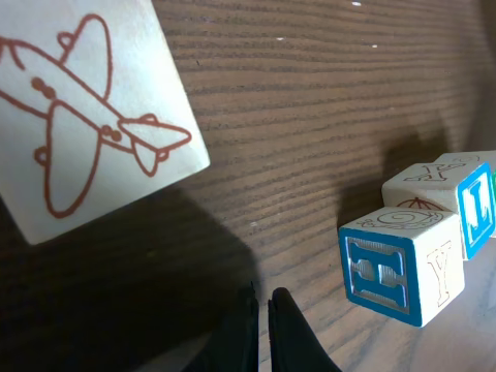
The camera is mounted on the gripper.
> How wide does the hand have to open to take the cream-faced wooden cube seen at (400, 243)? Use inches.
~1.6 in
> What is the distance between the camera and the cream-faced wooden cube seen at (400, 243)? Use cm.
~10.2 cm
